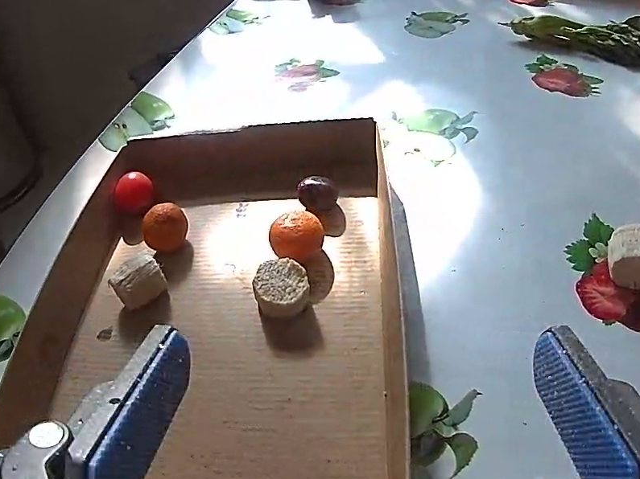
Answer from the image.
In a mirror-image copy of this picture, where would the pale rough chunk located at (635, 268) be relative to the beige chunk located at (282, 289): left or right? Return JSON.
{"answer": "left"}
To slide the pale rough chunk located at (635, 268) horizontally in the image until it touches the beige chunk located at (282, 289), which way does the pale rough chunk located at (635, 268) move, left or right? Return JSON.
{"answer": "left"}
